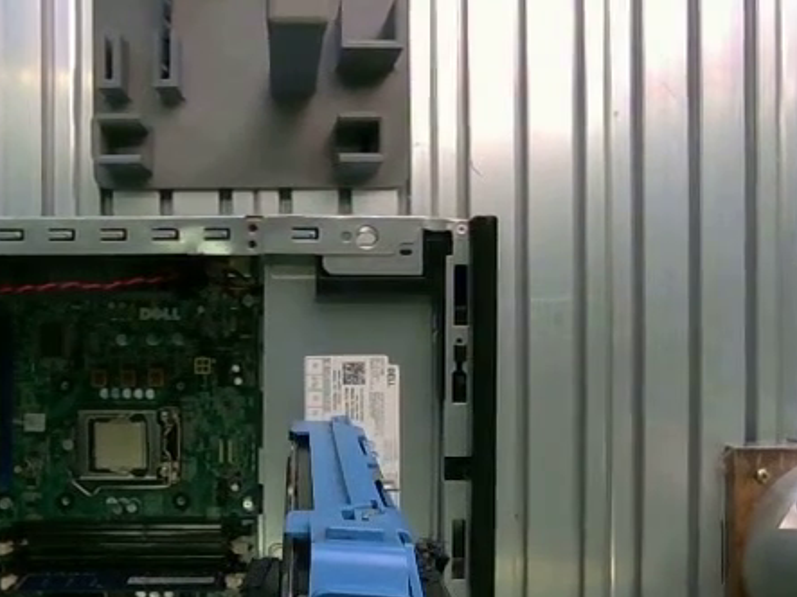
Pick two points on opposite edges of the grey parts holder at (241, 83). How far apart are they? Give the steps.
Actual size ~ 20.2 cm
Opposite edges: (94, 28), (407, 28)
Size in pixels = 407 - 94 = 313 px
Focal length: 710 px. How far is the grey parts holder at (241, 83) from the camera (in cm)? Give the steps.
Distance from the camera = focal length * actual size / size in pixels = 710 * 20.2 / 313 = 45.8 cm
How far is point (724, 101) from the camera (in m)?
0.477
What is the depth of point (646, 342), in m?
0.479
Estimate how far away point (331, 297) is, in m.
0.318
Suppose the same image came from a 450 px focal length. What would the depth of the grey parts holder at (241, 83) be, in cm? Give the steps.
Distance from the camera = focal length * actual size / size in pixels = 450 * 20.2 / 313 = 29.0 cm
